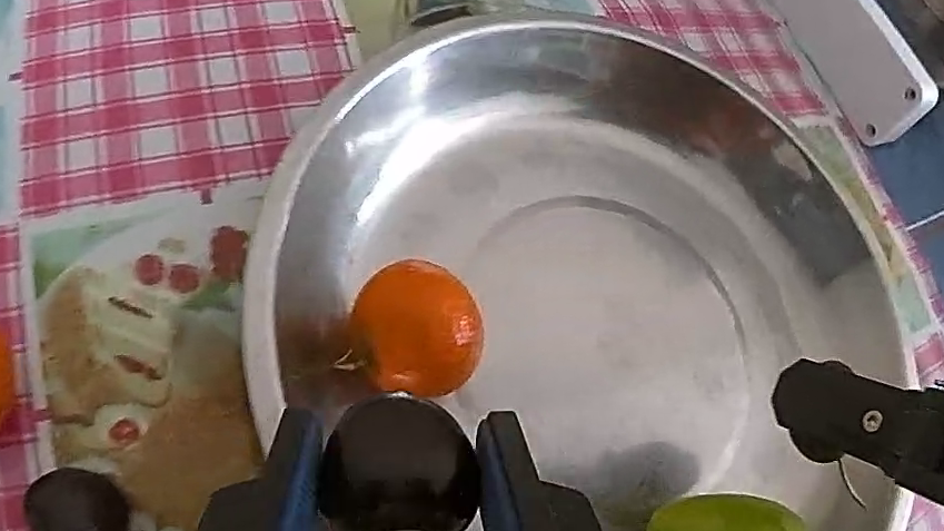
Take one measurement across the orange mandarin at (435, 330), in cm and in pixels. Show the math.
Actual size ≈ 3.5 cm
Edges: (349, 316), (484, 339)
Apparent size = √((484 − 349)² + (339 − 316)²) = 137 px
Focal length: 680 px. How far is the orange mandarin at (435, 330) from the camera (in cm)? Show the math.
Distance from the camera = focal length × actual size / apparent size = 680 × 3.5 / 137 = 17.4 cm
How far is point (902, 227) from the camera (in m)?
0.27
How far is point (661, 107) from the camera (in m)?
0.24
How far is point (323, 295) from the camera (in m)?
0.19
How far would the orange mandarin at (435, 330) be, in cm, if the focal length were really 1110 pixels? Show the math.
Distance from the camera = focal length × actual size / apparent size = 1110 × 3.5 / 137 = 28.4 cm
